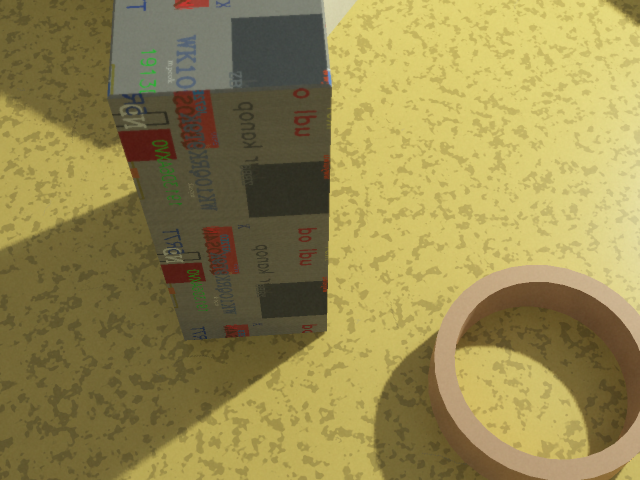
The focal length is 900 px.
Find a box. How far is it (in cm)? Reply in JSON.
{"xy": [230, 156], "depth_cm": 27.4}
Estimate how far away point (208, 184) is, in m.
0.287
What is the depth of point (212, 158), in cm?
27.4
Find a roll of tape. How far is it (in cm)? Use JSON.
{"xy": [559, 298], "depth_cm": 38.8}
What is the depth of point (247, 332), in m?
0.387
